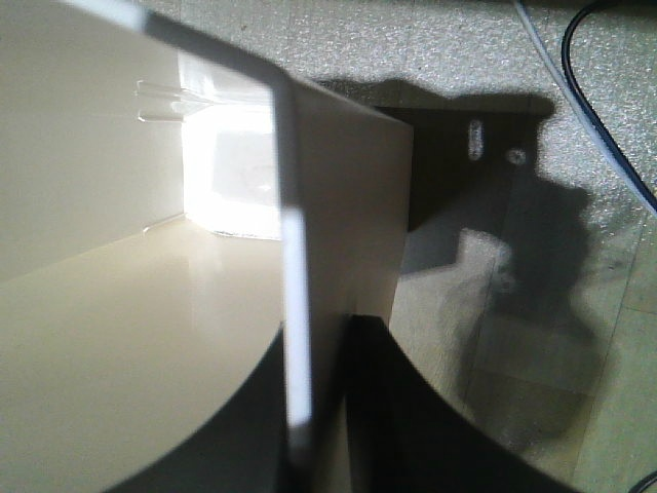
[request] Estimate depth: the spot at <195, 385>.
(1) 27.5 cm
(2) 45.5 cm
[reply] 1
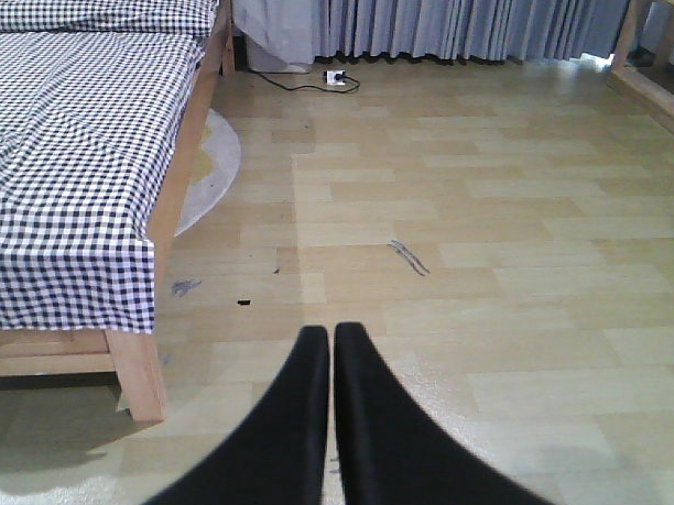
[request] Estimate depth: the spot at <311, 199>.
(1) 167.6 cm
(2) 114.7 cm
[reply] 1
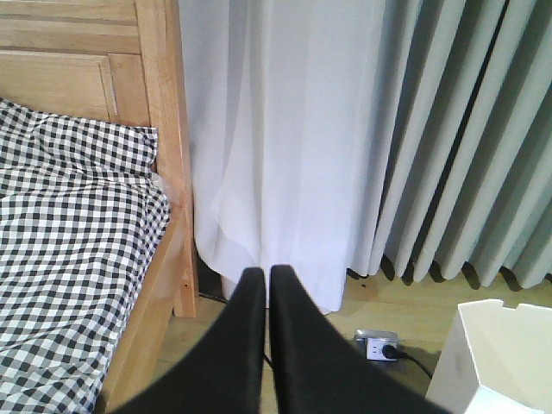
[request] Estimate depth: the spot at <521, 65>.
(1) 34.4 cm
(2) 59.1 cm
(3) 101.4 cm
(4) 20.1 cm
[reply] 3
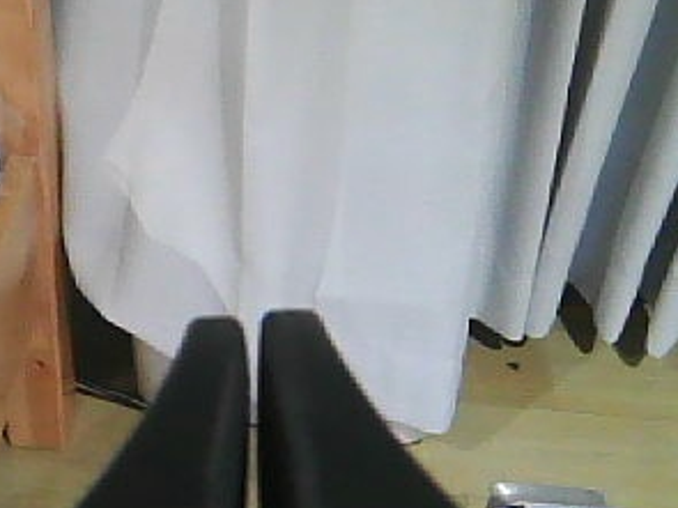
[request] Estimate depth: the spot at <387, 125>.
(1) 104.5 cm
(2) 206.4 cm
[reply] 1
